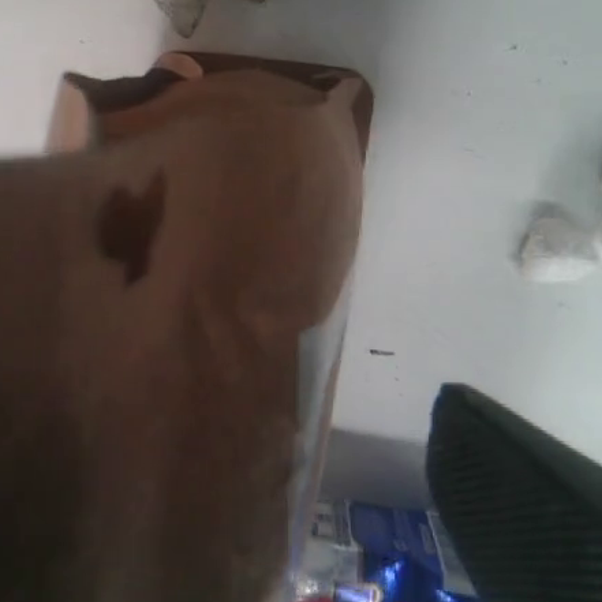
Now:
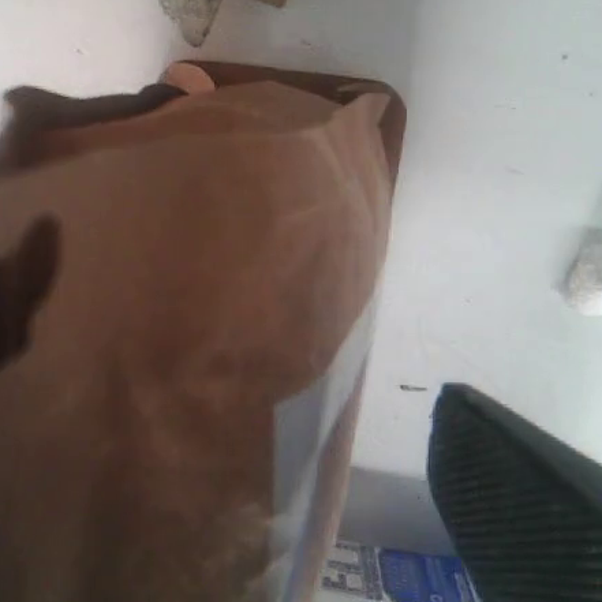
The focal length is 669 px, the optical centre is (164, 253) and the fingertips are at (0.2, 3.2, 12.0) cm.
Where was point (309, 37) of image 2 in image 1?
[287, 29]
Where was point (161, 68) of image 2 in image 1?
[155, 58]
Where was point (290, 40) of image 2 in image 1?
[270, 32]
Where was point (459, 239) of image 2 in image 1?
[422, 213]
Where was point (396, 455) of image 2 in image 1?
[366, 415]
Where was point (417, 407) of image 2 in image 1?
[384, 371]
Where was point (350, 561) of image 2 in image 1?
[323, 512]
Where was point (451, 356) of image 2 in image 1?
[415, 325]
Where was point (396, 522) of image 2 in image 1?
[366, 478]
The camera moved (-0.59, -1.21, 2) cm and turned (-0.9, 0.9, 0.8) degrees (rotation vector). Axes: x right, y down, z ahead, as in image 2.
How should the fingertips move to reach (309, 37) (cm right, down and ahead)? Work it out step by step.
Match in image 1: (287, 29)
Lens distortion: small
Corrected for the turn = (287, 29) rotated by (0.9, -0.9, -0.8) degrees = (274, 16)
Shift in x = 274 - 309 = -35 px
Pixels from centre = 274 - 164 = 110 px
Depth = (focal length · move right - pixels from centre · move ahead) / shift = (669 · (-0.59) - 110 · 2) / (-35) = (-394.71 - 220) / (-35) = -614.71 / (-35) = 17.6 cm
Right of the camera = (x - centre x) · depth / focal length = (309 - 164) · 17.6 / 669 = 3.8 cm
Down from the camera = (y - centre y) · depth / focal length = (37 - 253) · 17.6 / 669 = -5.7 cm
Offset = (right, down, depth) - fingertips = (3.8, -5.7, 17.6) - (0.2, 3.2, 12.0) = (3.6, -8.9, 5.6) cm
Between the fingers? no
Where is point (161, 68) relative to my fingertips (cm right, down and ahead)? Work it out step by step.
Match in image 1: (155, 58)
Lens distortion: small
Corrected for the turn = (155, 58) rotated by (0.9, -0.9, -0.8) degrees = (142, 47)
Shift in y = 47 - 68 = -21 px
Pixels from centre = 47 - 253 = -206 px
Depth = (focal length · move down - pixels from centre · move ahead) / shift = (669 · (-1.21) - (-206) · 2) / (-21) = (-809.49 - (-412)) / (-21) = -397.49 / (-21) = 18.9 cm
Right of the camera = (x - centre x) · depth / focal length = (161 - 164) · 18.9 / 669 = -0.1 cm
Down from the camera = (y - centre y) · depth / focal length = (68 - 253) · 18.9 / 669 = -5.2 cm
Offset = (right, down, depth) - fingertips = (-0.1, -5.2, 18.9) - (0.2, 3.2, 12.0) = (-0.3, -8.4, 6.9) cm
Between the fingers? no
